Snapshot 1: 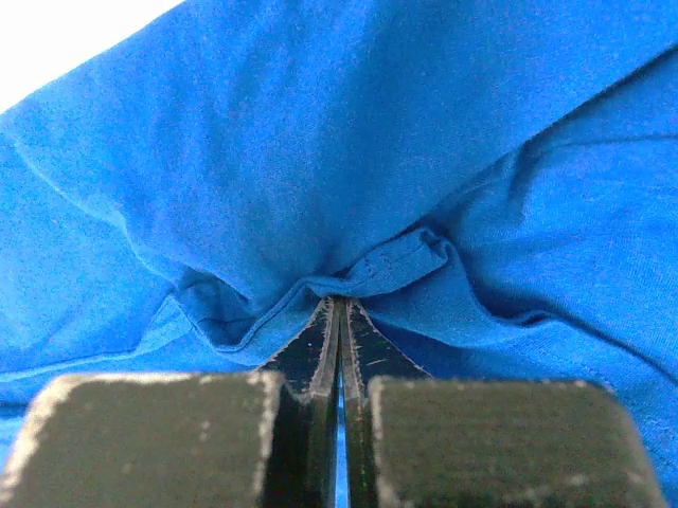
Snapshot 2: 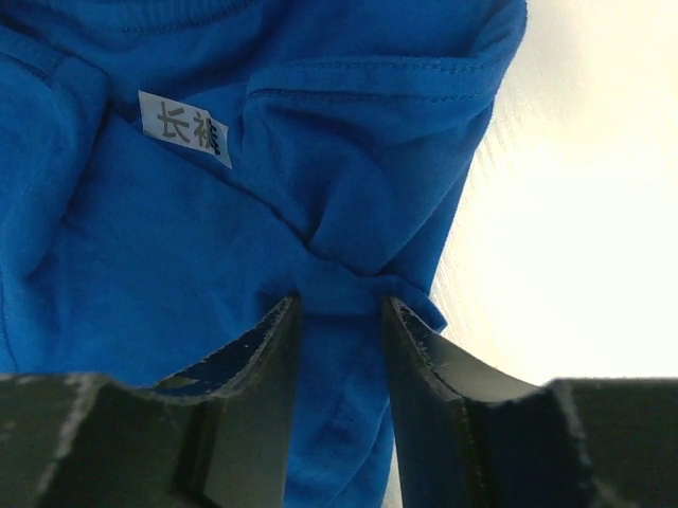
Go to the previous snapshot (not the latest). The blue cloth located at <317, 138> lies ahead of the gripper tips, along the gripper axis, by 26 mm.
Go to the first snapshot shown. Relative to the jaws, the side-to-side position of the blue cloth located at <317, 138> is 6 mm left.
